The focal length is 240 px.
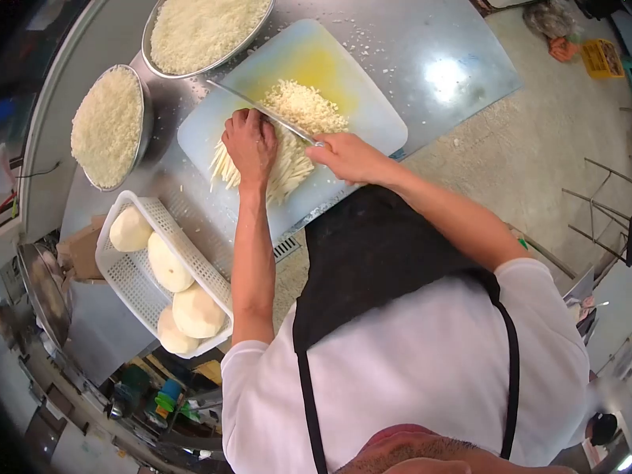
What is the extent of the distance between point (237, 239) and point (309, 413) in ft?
1.00

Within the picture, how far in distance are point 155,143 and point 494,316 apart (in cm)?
73.6

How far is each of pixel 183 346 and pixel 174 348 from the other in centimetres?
3.5

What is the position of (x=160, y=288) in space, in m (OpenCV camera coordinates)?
(-0.517, 0.167, 0.673)

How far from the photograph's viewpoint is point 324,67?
393mm

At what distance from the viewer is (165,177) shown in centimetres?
53.9

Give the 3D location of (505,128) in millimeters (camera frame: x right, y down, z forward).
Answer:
(1257, -738, 1142)

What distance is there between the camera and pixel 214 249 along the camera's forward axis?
58.9 cm

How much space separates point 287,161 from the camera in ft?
1.41

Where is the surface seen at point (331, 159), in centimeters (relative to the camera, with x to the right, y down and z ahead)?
(2.2, -11.3, 34.2)

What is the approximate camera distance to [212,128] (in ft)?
1.45

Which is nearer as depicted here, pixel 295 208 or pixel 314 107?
pixel 314 107

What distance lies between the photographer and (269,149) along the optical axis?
1.272ft

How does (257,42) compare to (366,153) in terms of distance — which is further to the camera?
(257,42)

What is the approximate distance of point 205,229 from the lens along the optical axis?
1.882 ft

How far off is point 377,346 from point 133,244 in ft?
1.98

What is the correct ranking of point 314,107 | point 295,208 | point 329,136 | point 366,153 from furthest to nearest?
point 295,208 > point 314,107 > point 329,136 > point 366,153

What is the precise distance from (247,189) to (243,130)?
10.4cm

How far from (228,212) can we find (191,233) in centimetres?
14.2

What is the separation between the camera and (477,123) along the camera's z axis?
3.845 ft

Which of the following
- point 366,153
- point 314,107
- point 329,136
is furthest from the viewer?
point 314,107

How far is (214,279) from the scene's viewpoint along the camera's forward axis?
0.55 metres
